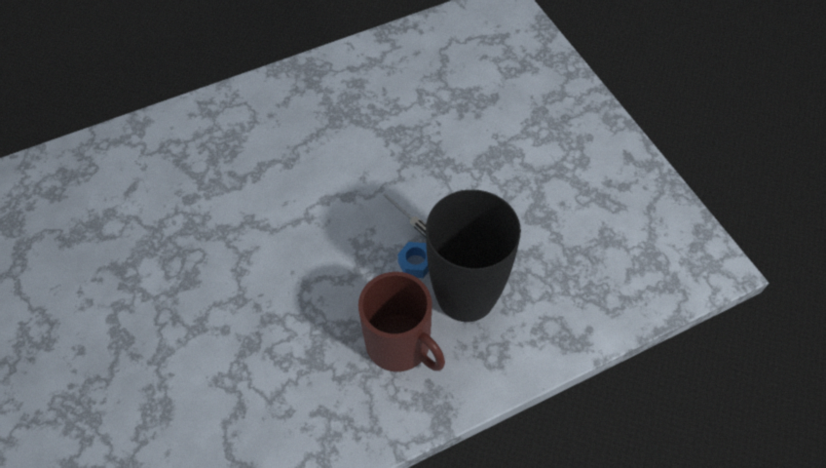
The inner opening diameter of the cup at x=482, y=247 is 0.09 metres.
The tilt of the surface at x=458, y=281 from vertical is 1 deg.
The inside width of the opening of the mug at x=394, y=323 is 0.07 metres.
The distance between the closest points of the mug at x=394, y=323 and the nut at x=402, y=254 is 0.05 metres.
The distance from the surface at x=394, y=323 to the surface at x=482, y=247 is 0.14 metres.
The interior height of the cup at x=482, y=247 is 0.15 metres.
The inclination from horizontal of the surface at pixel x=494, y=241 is 85 deg.
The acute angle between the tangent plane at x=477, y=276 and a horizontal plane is 89 deg.
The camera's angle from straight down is 31 deg.
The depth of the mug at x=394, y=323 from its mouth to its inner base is 0.09 metres.
